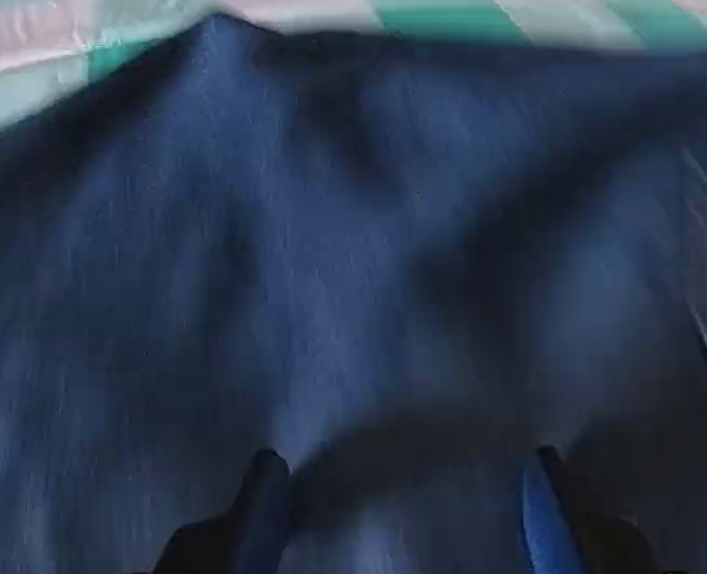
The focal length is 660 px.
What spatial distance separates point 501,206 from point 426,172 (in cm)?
2.1

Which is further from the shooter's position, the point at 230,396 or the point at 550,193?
the point at 550,193

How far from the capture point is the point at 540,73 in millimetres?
197

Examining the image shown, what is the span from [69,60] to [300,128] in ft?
0.383

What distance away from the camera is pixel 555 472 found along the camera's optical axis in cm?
10.6

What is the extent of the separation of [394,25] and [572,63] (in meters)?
0.077

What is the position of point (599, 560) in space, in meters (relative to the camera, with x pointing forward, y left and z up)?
(0.081, -0.033, -0.037)

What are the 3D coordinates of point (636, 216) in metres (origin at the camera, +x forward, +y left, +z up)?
(0.166, -0.075, 0.019)

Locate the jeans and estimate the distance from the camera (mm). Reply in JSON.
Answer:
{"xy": [222, 288], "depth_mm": 151}

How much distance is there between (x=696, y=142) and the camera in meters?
0.187

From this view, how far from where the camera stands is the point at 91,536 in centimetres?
11.7

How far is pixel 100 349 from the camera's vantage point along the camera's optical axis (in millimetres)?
144

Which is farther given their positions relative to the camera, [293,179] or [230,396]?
[293,179]

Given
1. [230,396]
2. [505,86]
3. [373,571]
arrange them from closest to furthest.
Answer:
1. [373,571]
2. [230,396]
3. [505,86]

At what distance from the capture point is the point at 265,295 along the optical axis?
0.492 ft

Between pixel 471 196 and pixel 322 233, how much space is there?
0.039m

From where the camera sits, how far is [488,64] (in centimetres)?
20.1

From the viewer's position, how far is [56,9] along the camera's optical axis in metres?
0.253
